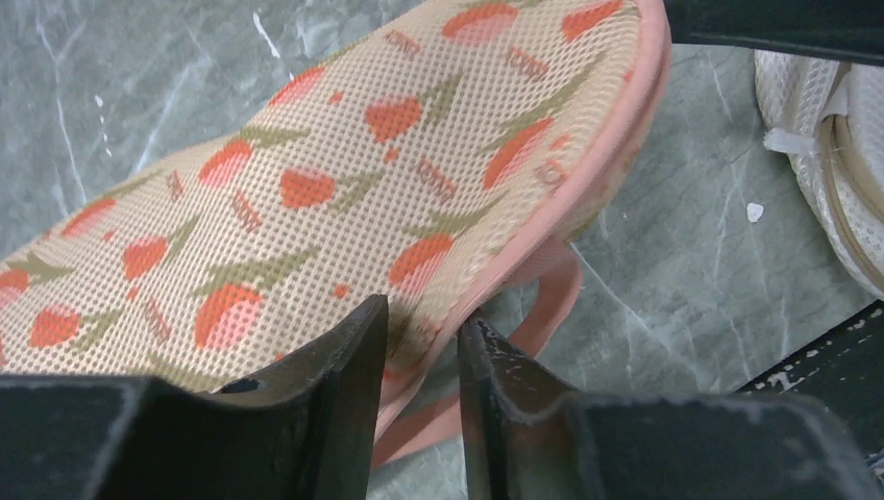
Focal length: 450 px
From the fingertips, how far forward (along the gripper axis) is the bag at (415, 176)? No need to be exact. Say it as you would aloud.
forty-six millimetres

Determine the left-right offset of the bag at (415, 176) from the fingertips. No need to be exact. Say it as you would aloud.
left by four millimetres

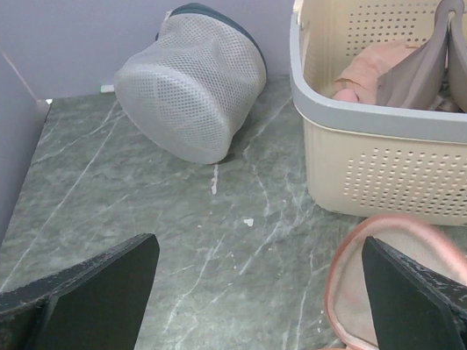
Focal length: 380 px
From the fingertips, how far forward (along the gripper axis) is the basket at (463, 169)? No need to be exact. Say it as you would aloud.
one hundred sixty-two millimetres

Determine the left-right offset of the basket at (463, 169) from the fingertips. No need to be exact. Say it as you would aloud.
right by one hundred seventy-nine millimetres

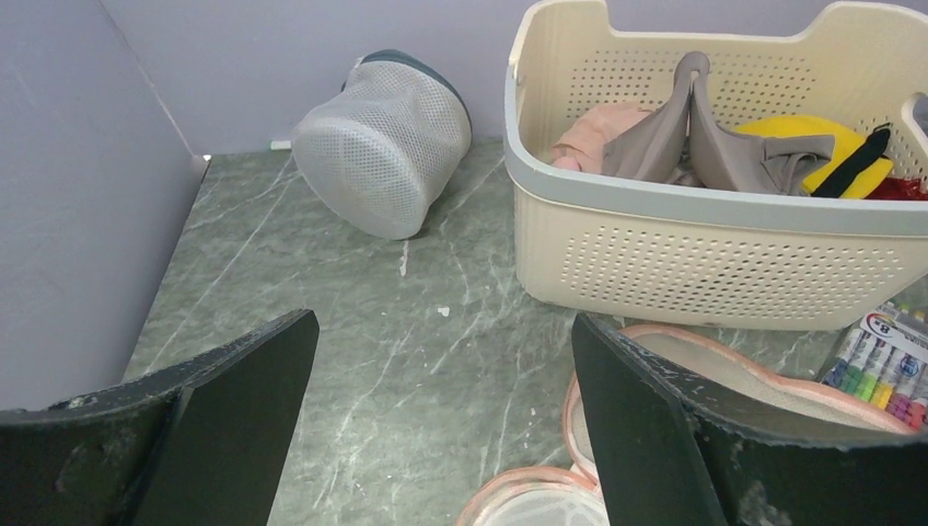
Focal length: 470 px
From the fingertips, how far forward (along the gripper axis) is the lid at (536, 495)? No need to be exact. Say it as you would aloud.
twelve millimetres

Determine the left-right offset of the lid at (536, 495) from the fingertips. No need to be exact. Say it as you would aloud.
right by sixty-four millimetres

